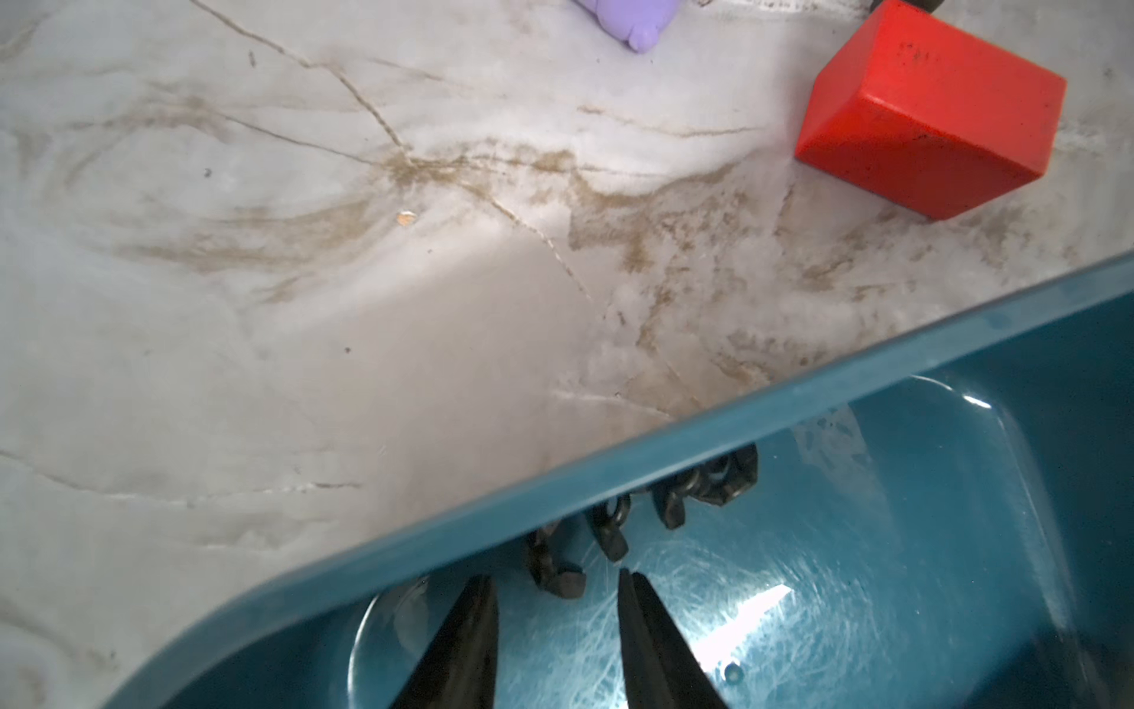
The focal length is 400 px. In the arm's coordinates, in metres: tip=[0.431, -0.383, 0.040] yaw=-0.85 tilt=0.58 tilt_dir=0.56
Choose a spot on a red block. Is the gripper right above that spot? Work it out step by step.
Red block: at (931, 122)
Where the gripper would land: (554, 569)
Error right in the image ≈ 0.096 m
Error up in the image ≈ 0.109 m
Image right, in the arm's axes = (cos(yaw), sin(yaw)) = (cos(-0.85), sin(-0.85)) = (0.660, -0.751)
Image up, in the arm's axes = (-sin(yaw), cos(yaw)) = (0.751, 0.660)
Move = error right · image right + error up · image up = 0.096 · (0.660, -0.751) + 0.109 · (0.751, 0.660) = (0.145, 0.000) m
New position = tip + move = (0.431, -0.383) + (0.145, 0.000) = (0.576, -0.383) m
Distance to move = √(0.145² + 0.000²) = 0.145 m
Lined up (within 0.02 m)? 0.145 ≥ 0.02, so no
